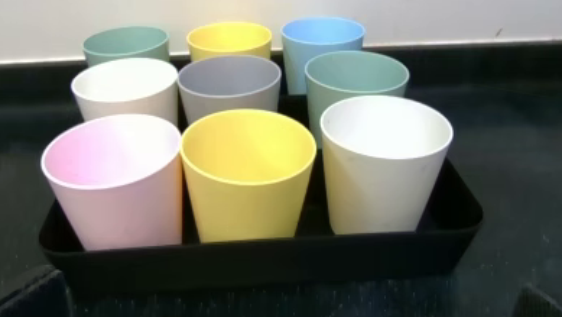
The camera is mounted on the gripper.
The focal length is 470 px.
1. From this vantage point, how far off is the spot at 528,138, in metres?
I'd estimate 0.465 m.
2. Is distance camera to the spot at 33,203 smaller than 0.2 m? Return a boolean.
false
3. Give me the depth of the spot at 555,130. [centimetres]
About 47.8 cm.
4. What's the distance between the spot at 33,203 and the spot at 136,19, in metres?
0.218 m
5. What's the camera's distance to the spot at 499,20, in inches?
Roughly 20.2 in from the viewpoint.
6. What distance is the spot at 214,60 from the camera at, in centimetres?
I'd estimate 38.2 cm.
